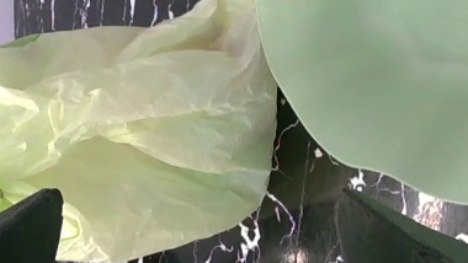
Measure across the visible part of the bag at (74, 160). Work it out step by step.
True span: about 14.6 cm
Edges: (52, 33), (93, 262)
Span in the image = sqrt((93 - 52)^2 + (262 - 33)^2) = 233 px
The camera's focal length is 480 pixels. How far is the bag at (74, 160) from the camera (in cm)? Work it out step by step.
Depth = focal length * true span / span in the image = 480 * 14.6 / 233 = 30.1 cm
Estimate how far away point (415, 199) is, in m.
0.30
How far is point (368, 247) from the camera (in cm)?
12.0
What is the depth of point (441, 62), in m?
0.27
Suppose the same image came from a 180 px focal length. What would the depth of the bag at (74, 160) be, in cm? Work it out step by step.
Depth = focal length * true span / span in the image = 180 * 14.6 / 233 = 11.3 cm
